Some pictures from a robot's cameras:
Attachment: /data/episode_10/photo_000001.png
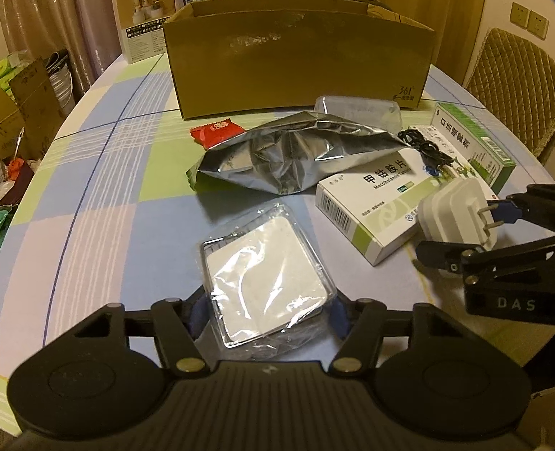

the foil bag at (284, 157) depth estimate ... 202 millimeters.
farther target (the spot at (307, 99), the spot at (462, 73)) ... The spot at (462, 73).
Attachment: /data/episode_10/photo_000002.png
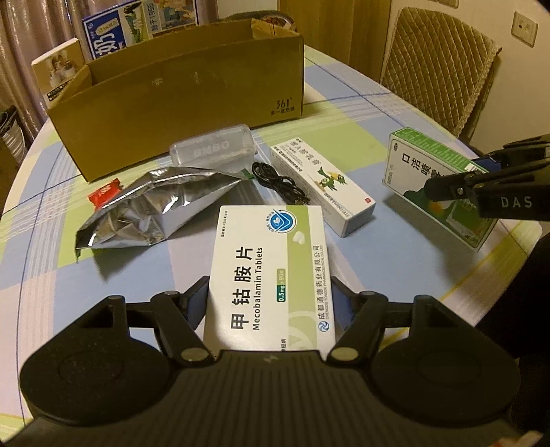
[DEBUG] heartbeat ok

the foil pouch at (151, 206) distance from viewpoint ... 207 millimeters.
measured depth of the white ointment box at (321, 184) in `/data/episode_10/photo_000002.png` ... 234 millimeters.
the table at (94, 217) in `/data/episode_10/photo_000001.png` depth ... 205 millimeters.
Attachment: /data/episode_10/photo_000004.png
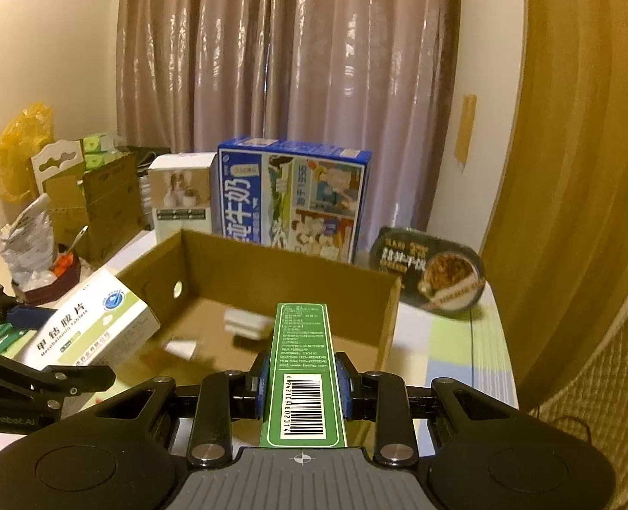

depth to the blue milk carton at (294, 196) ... 570 millimeters.
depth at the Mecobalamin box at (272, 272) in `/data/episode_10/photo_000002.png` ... 140 millimeters.
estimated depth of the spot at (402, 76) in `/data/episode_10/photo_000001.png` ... 286 millimeters.
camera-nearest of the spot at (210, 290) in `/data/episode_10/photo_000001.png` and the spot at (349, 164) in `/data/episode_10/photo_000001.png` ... The spot at (210, 290) in `/data/episode_10/photo_000001.png`.
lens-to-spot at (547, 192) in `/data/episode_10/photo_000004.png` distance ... 529 millimeters.
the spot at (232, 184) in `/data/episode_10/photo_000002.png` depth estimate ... 208 millimeters.
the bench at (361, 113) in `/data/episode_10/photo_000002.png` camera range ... 371 millimeters.
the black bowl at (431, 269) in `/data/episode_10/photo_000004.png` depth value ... 520 millimeters.
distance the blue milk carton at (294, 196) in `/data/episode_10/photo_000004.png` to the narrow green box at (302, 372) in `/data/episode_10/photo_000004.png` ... 485 millimeters.
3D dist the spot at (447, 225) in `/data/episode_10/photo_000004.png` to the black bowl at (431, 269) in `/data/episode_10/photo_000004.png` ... 558 millimeters.
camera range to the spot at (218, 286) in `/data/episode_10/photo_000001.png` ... 135 millimeters.
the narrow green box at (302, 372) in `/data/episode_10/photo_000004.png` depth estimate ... 109 millimeters.
